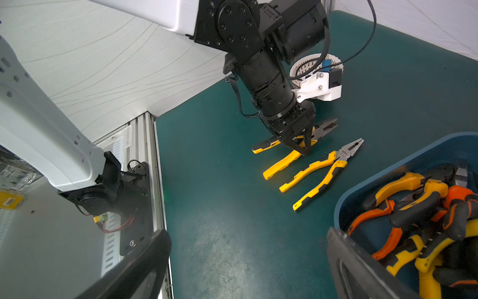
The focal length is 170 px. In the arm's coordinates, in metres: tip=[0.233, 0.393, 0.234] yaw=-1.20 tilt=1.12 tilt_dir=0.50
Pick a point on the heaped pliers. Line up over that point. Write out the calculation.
Heaped pliers: at (424, 204)
Going straight down, the gripper lands at: (279, 265)
Error right in the image ≈ 0.191 m
Error up in the image ≈ 0.056 m
Image right, in the arm's axes = (cos(yaw), sin(yaw)) = (cos(-1.20), sin(-1.20)) = (0.362, -0.932)
Image up, in the arm's axes = (-sin(yaw), cos(yaw)) = (0.932, 0.362)
Move = error right * image right + error up * image up = 0.191 * (0.362, -0.932) + 0.056 * (0.932, 0.362) = (0.121, -0.158) m
Goal = tip + move = (0.233, 0.393) + (0.121, -0.158) = (0.354, 0.235) m
Distance to move = sqrt(0.121^2 + (-0.158)^2) = 0.199 m
Lined up to begin with (within 0.02 m)? 0.199 >= 0.02, so no
